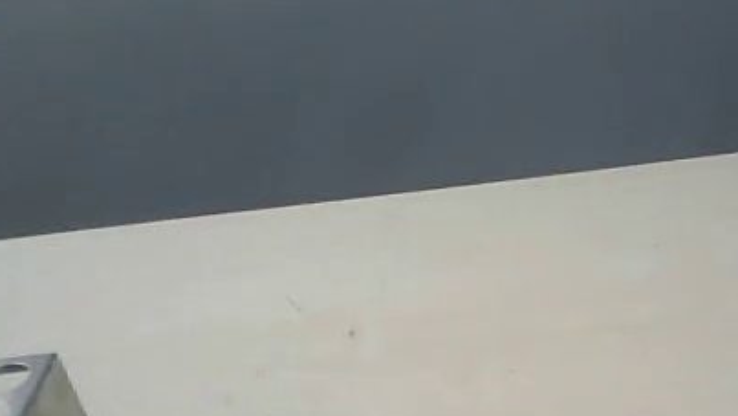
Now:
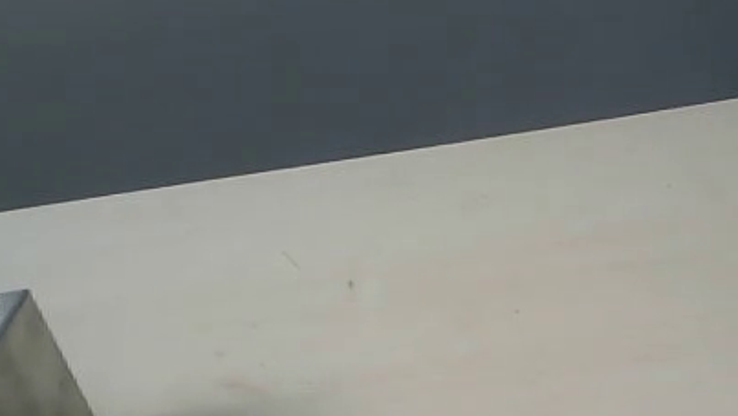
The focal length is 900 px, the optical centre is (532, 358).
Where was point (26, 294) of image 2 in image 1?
[54, 357]
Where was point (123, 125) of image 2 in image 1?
[123, 141]
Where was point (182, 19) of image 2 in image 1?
[185, 42]
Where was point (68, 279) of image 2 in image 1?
[78, 315]
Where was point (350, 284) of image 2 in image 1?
[351, 334]
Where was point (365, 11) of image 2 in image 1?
[365, 42]
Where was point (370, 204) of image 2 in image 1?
[370, 249]
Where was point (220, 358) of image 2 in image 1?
[228, 406]
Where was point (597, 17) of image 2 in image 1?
[591, 56]
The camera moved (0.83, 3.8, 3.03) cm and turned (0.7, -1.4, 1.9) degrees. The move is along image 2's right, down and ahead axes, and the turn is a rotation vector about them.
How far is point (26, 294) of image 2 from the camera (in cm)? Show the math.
In image 1: (54, 357)
Lens distortion: small
Without the rotation = (54, 357) rotated by (-0.7, 1.4, -1.9) degrees = (82, 383)
Disparity in y = 383 − 294 = 89 px
Pixels from centre = 383 − 358 = 25 px
Depth = (focal length × move down − pixels from centre × move ahead) ÷ disparity = (900 × 3.8 − 25 × 3.03) ÷ 89 = (3420 − 75.75) ÷ 89 = 3344.25 ÷ 89 = 37.6 cm
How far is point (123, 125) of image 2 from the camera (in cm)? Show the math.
In image 1: (123, 141)
Lens distortion: small
Without the rotation = (123, 141) rotated by (-0.7, 1.4, -1.9) degrees = (144, 168)
Disparity in y = 168 − 125 = 43 px
Pixels from centre = 168 − 358 = -190 px
Depth = (focal length × move down − pixels from centre × move ahead) ÷ disparity = (900 × 3.8 − (-190) × 3.03) ÷ 43 = (3420 − (-575.7)) ÷ 43 = 3995.7 ÷ 43 = 92.9 cm
